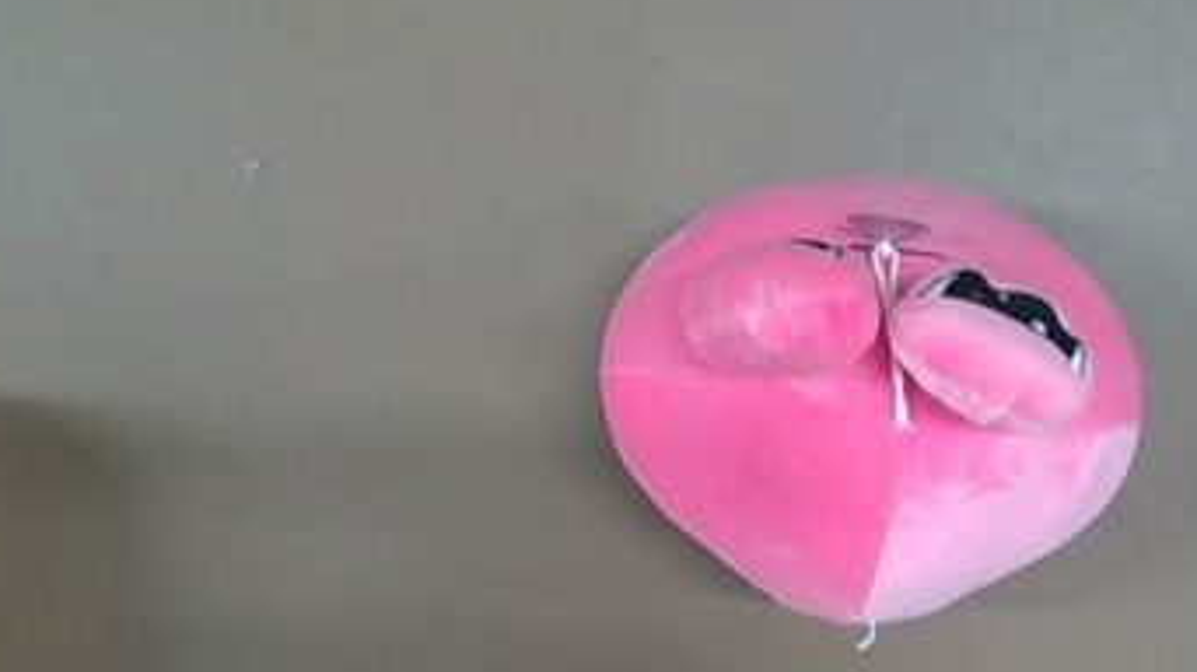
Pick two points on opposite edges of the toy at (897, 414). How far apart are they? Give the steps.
True size: about 15.3 cm
Edge pixels: (702, 219), (1038, 555)
Apparent size = sqrt((1038 - 702)^2 + (555 - 219)^2) = 475 px
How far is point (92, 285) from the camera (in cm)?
55.4
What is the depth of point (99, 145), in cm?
54.4
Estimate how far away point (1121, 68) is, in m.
0.52
